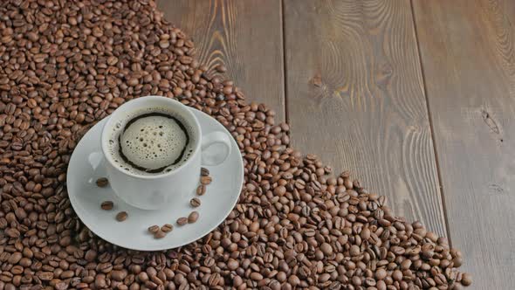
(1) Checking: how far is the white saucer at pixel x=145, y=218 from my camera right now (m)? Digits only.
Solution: 0.728
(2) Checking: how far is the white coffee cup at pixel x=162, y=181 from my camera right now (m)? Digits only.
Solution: 0.685
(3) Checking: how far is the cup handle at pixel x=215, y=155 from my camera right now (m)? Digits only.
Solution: 0.721
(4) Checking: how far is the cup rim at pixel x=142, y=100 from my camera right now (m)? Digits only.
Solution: 0.710
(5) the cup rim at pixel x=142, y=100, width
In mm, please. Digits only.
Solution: 81
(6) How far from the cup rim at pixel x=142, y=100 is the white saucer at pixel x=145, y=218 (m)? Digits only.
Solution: 0.098
